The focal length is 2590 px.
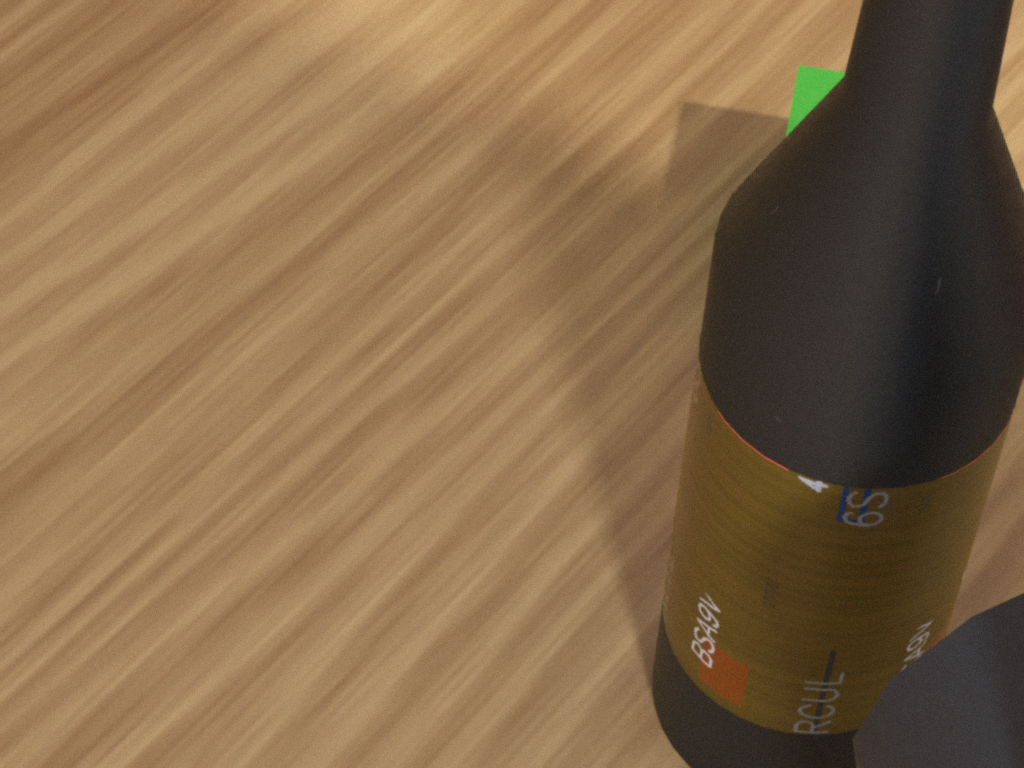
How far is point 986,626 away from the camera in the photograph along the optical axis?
51.6 centimetres

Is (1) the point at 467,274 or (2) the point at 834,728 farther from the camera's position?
(1) the point at 467,274

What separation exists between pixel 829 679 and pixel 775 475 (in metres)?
0.08

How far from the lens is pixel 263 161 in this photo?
85.2 centimetres

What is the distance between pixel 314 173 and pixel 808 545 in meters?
0.29

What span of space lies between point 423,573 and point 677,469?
0.09 meters

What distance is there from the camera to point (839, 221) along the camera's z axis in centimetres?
54.9

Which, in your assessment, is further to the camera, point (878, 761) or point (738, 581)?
point (738, 581)

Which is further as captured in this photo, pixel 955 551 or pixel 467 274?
pixel 467 274

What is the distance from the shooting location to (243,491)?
77.0 centimetres

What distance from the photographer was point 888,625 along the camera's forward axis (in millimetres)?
641

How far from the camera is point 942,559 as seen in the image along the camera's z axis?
2.061ft

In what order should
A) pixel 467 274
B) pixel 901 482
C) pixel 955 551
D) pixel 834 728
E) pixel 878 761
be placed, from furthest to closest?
pixel 467 274
pixel 834 728
pixel 955 551
pixel 901 482
pixel 878 761

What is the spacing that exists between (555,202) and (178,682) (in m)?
0.21

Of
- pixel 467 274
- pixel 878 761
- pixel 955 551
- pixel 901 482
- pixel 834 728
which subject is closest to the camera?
pixel 878 761

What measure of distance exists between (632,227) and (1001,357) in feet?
0.93

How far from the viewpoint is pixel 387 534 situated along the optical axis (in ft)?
2.50

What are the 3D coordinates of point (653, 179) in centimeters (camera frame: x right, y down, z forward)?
(4.7, -6.7, 85.3)

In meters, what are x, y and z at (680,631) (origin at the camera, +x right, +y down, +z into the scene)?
(0.044, 0.065, 0.682)

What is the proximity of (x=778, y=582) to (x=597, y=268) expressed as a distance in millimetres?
220

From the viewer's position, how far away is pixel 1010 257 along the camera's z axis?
561 millimetres

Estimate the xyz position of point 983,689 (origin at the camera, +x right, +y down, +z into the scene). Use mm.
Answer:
(93, 60, 512)

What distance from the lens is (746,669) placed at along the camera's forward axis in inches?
26.10
